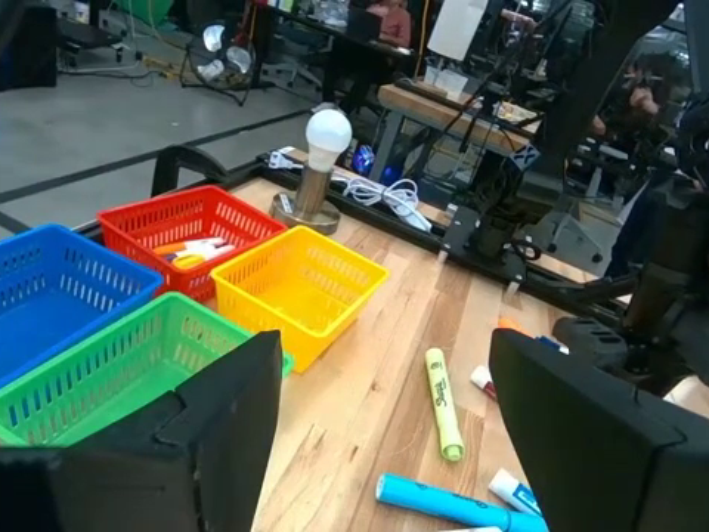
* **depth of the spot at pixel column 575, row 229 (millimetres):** 3487
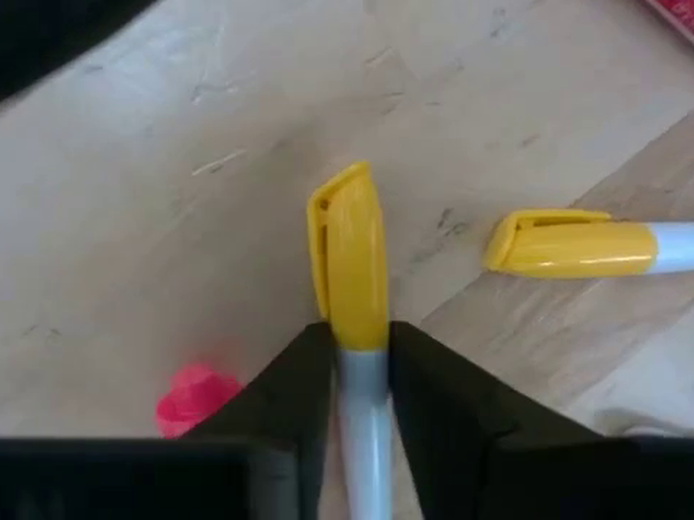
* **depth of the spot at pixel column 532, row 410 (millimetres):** 66
